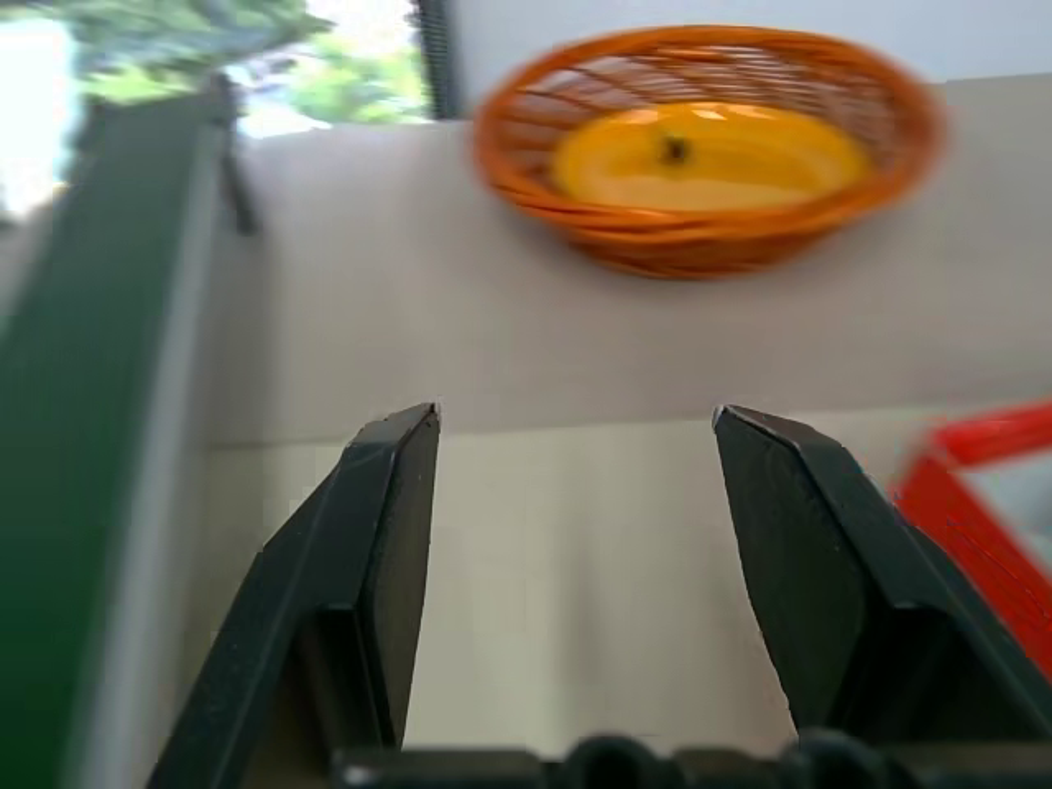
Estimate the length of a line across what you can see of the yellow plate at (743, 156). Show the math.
Physical size ≈ 19.3 cm
Opposite edges: (556, 156), (865, 156)
Size in the image = 865 - 556 = 309 px
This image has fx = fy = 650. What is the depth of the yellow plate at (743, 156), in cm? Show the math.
Distance from the camera = focal length × physical size / size in the image = 650 × 19.3 / 309 = 40.6 cm
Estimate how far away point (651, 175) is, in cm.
43.2
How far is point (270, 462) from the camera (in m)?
0.301
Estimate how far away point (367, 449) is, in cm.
7.5
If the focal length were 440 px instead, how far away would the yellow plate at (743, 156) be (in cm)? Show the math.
Distance from the camera = focal length × physical size / size in the image = 440 × 19.3 / 309 = 27.5 cm
